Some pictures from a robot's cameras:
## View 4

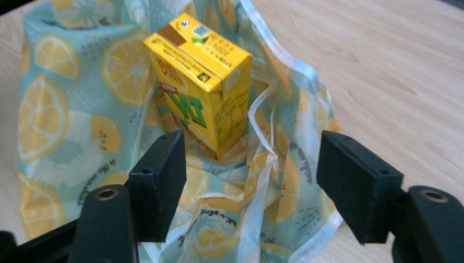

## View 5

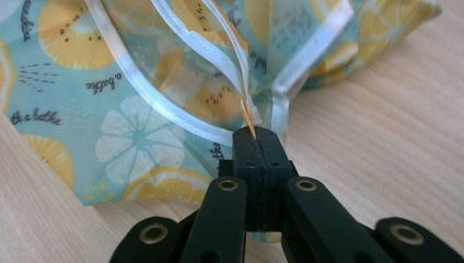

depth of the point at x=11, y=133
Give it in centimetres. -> 11.4 centimetres
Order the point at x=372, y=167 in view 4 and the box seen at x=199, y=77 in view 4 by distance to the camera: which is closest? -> the point at x=372, y=167 in view 4
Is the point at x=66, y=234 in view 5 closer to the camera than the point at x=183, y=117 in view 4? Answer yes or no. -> yes
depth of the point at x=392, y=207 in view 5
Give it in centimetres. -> 11.7 centimetres
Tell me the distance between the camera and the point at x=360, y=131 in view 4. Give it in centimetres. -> 24.3 centimetres
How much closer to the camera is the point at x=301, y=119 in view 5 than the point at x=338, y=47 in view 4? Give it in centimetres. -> 16.9 centimetres
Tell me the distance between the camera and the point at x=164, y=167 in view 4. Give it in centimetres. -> 7.4 centimetres
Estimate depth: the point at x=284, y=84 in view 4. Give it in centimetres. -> 17.2 centimetres
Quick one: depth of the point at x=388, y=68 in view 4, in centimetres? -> 28.4 centimetres
